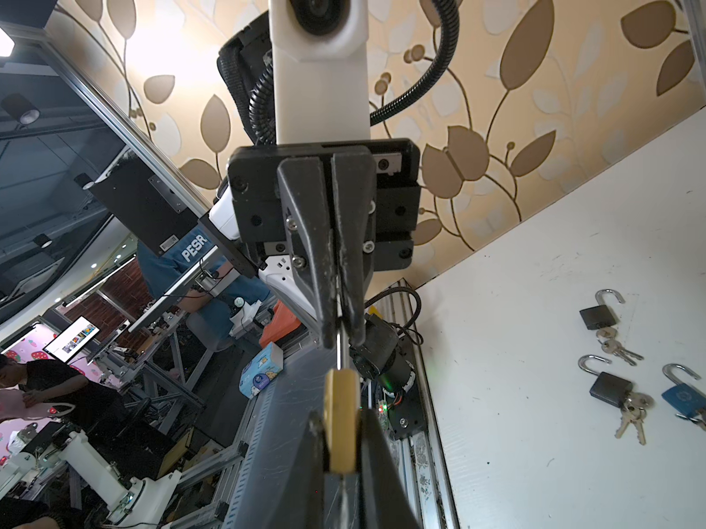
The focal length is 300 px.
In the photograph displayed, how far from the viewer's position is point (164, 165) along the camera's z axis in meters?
0.711

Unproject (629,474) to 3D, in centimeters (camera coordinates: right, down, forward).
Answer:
(27.4, 19.5, 30.8)

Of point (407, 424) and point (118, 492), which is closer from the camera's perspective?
point (407, 424)

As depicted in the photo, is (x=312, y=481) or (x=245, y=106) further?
(x=245, y=106)

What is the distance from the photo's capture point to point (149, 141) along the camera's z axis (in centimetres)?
69.6

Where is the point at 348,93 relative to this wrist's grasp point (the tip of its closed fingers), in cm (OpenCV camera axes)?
(0.2, -12.3, 4.2)

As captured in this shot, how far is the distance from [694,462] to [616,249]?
0.298m

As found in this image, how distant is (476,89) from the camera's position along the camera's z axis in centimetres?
62.7

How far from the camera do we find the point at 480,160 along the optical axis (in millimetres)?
691

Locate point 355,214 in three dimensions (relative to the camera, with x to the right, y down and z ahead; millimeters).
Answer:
(1, -19, 120)

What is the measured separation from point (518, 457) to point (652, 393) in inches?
6.23

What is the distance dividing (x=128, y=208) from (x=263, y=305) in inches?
30.79

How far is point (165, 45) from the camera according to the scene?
605 mm

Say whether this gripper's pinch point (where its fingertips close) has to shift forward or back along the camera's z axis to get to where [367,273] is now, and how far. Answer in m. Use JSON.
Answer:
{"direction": "forward", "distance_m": 0.042}

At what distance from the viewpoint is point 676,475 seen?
0.947 feet

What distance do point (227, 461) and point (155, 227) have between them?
0.617 m

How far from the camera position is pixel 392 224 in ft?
0.577

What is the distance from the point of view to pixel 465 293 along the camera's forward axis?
2.092ft

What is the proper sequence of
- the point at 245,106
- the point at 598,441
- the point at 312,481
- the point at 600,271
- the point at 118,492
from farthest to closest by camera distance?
the point at 118,492, the point at 600,271, the point at 598,441, the point at 245,106, the point at 312,481

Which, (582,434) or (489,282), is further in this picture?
(489,282)

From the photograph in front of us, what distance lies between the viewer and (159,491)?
768 millimetres

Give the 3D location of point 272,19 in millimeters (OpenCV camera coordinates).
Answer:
(-29, -84, 105)

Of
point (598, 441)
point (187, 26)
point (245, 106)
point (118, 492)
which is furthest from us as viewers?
point (118, 492)

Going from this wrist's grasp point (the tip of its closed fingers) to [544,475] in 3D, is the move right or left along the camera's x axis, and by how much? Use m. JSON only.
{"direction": "right", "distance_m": 0.221}

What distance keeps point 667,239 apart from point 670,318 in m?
0.137

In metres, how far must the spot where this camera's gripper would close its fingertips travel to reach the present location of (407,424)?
0.453

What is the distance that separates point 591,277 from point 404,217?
462 mm
